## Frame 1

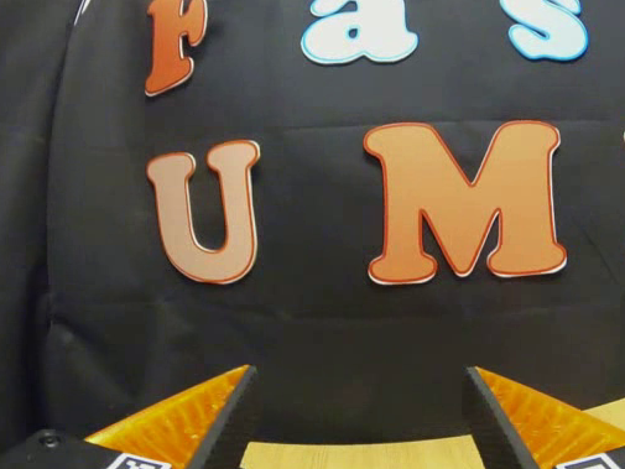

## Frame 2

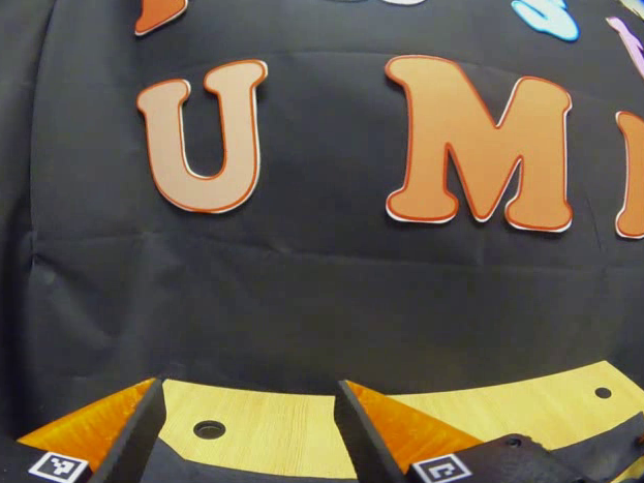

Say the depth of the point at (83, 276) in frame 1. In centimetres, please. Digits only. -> 82.9
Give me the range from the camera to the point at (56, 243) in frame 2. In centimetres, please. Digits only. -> 52.6
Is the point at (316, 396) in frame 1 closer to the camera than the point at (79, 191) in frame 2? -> No.
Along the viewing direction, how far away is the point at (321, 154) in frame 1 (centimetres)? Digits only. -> 74.0
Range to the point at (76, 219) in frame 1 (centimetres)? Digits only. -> 82.5
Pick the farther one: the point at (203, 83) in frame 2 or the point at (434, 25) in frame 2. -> point at (203, 83) in frame 2
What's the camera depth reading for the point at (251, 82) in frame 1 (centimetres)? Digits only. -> 76.8
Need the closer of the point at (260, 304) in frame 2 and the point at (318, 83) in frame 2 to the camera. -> point at (318, 83) in frame 2
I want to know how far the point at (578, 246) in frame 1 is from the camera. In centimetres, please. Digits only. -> 60.6
